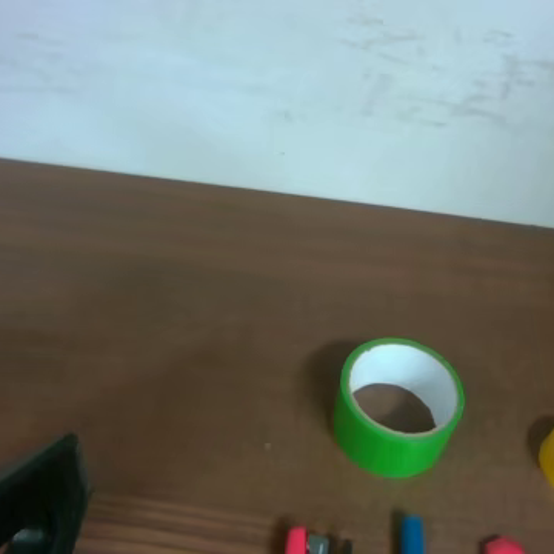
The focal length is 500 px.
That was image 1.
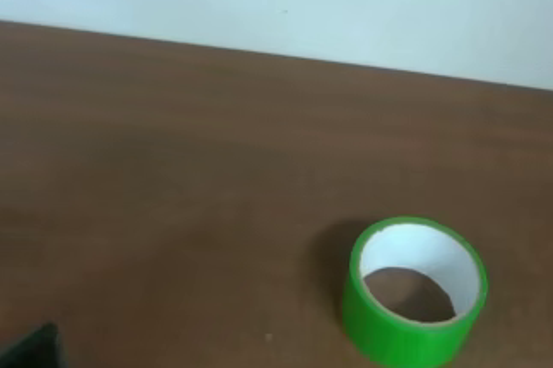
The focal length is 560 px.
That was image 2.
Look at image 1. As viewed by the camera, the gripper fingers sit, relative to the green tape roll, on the left.
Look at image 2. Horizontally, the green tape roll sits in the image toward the right.
